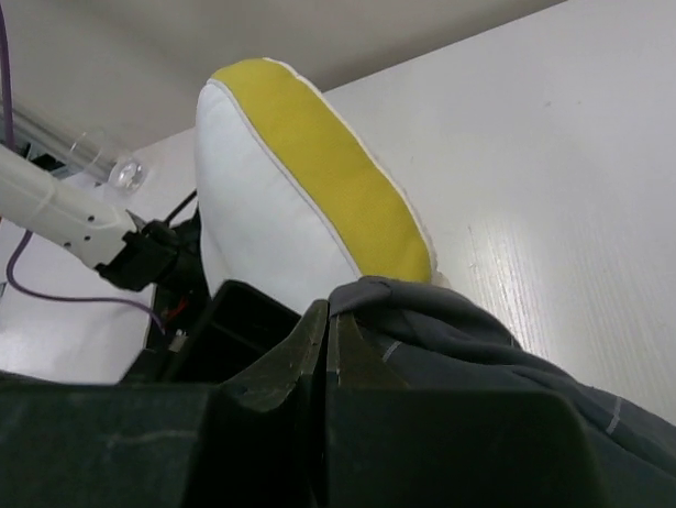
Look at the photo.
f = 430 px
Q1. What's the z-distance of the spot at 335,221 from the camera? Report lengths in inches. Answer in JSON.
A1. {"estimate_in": 8.1}

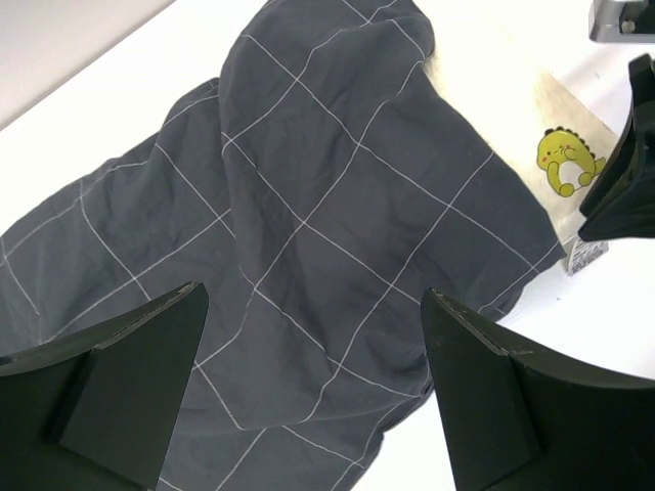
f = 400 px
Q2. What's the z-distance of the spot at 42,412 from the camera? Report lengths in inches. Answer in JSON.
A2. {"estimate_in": 2.6}

